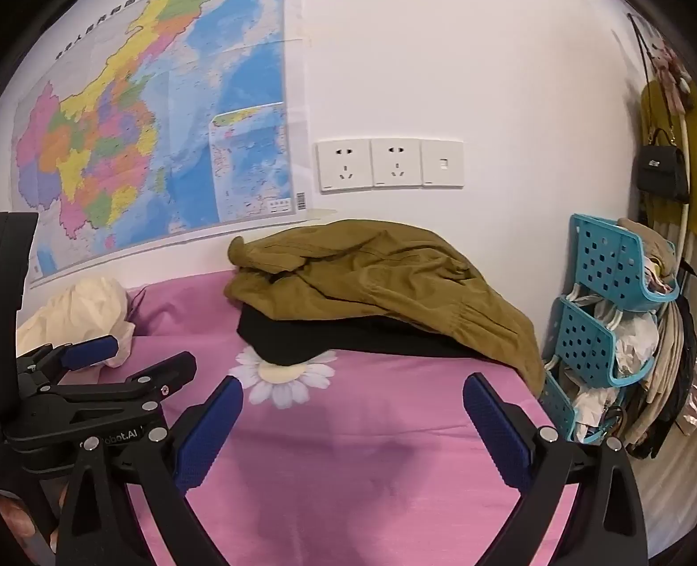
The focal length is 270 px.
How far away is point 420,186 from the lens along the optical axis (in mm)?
461

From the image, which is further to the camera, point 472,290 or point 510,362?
point 472,290

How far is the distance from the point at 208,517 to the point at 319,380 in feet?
0.632

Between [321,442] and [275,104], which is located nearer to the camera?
[321,442]

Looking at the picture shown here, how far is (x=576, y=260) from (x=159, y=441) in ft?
2.757

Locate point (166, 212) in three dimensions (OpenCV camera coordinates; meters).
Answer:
(-0.333, -0.134, 0.420)

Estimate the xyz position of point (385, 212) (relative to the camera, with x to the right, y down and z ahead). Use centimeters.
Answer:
(6.4, -12.4, 47.3)

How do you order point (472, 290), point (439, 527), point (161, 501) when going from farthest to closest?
1. point (472, 290)
2. point (439, 527)
3. point (161, 501)

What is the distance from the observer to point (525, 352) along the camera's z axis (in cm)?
30.5

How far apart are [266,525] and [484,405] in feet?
0.612

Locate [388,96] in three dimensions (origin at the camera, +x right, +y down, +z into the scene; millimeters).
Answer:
(67, -319, 395)

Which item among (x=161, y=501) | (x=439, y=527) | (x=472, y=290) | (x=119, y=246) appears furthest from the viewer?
(x=119, y=246)

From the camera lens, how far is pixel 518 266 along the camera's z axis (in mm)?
546

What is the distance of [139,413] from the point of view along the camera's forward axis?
0.076m

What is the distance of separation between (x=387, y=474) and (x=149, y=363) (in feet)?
1.163

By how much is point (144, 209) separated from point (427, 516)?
1.984 ft

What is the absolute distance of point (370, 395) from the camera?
27.5cm

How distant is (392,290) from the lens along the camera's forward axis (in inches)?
12.60

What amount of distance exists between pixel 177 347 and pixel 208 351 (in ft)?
0.198

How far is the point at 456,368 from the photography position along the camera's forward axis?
29.6cm

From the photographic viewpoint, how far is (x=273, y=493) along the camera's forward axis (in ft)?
0.561

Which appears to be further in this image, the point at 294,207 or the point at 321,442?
the point at 294,207

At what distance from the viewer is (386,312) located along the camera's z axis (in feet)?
1.030
